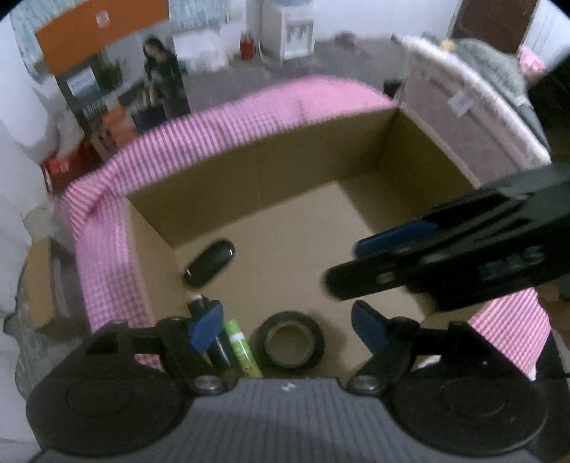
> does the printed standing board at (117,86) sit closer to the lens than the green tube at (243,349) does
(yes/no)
no
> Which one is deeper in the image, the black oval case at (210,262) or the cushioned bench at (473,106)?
the cushioned bench
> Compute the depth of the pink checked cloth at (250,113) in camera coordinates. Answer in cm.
39.9 centimetres
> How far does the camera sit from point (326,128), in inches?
10.4 inches
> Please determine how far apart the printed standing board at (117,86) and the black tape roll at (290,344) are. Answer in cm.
102.5 centimetres
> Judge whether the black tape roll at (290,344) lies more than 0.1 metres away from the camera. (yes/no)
yes
